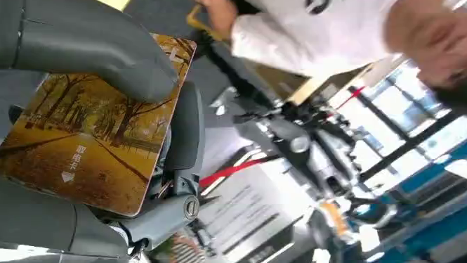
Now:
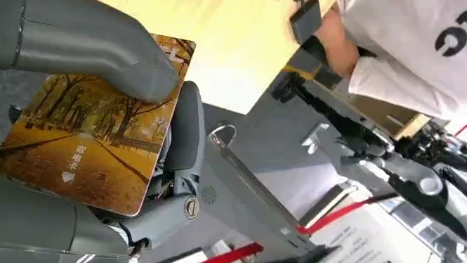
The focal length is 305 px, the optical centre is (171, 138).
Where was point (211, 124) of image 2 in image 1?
hidden
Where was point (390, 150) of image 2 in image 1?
[276, 112]
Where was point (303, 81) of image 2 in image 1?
[212, 40]
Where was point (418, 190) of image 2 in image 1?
[290, 148]
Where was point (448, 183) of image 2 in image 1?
[313, 143]
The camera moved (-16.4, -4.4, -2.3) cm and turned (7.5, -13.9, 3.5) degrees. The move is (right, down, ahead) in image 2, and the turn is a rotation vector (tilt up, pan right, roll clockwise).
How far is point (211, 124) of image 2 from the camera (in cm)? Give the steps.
Match in image 1: hidden, so can't triangulate
Depth ~ 219.8 cm
